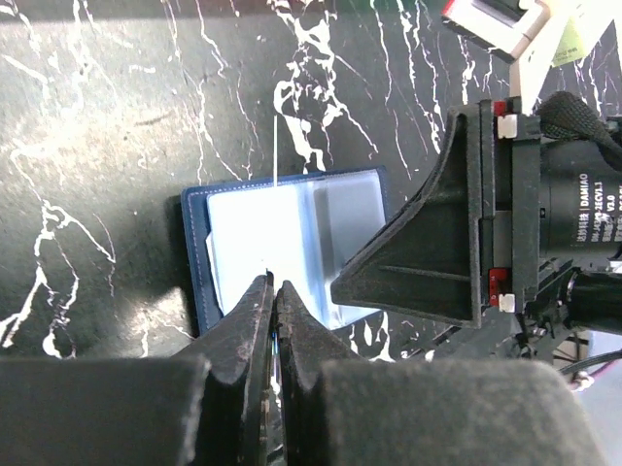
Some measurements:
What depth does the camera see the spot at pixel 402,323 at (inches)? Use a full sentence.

The estimated depth of the spot at pixel 402,323 from the camera is 12.7 inches.

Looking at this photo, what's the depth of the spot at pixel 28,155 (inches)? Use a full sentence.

From the viewpoint of this photo, the spot at pixel 28,155 is 7.0 inches away.

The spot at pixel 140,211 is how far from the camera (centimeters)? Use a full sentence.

The spot at pixel 140,211 is at a depth of 20.8 centimeters.

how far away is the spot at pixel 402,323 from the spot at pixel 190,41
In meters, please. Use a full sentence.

The estimated distance from the spot at pixel 402,323 to the spot at pixel 190,41 is 0.240 meters.

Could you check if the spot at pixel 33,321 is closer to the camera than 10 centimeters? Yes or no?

no

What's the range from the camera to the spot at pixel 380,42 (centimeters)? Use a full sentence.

The spot at pixel 380,42 is at a depth of 31.2 centimeters.

